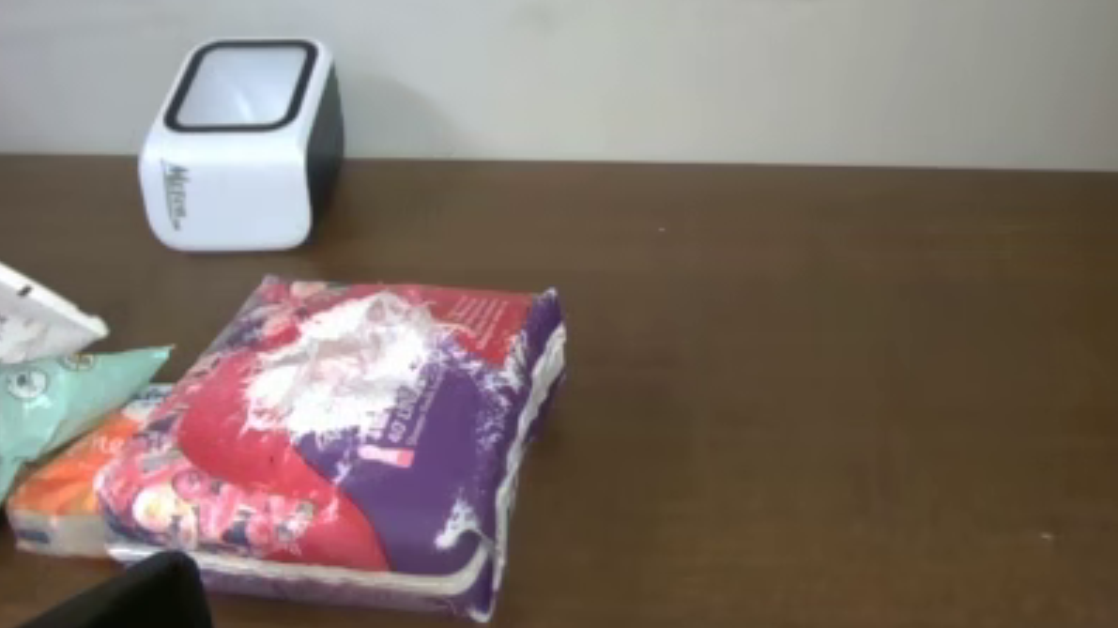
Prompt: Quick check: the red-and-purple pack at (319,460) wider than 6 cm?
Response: Yes

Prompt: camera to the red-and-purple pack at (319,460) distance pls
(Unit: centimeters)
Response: 27.6 cm

